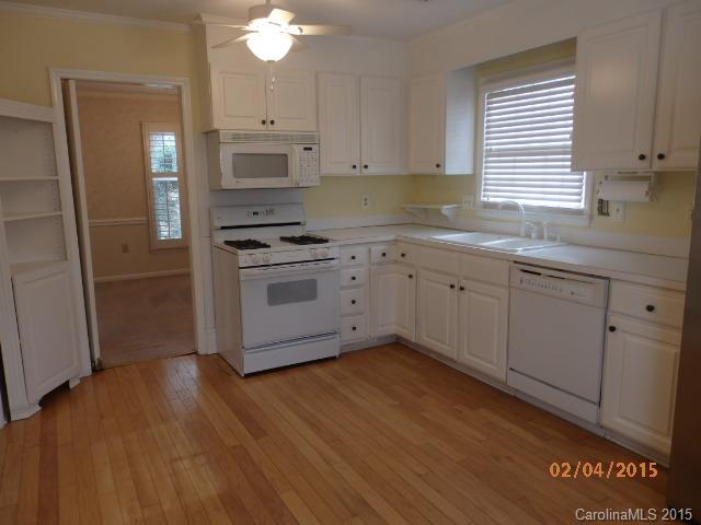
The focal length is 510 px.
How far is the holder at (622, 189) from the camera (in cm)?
284.1
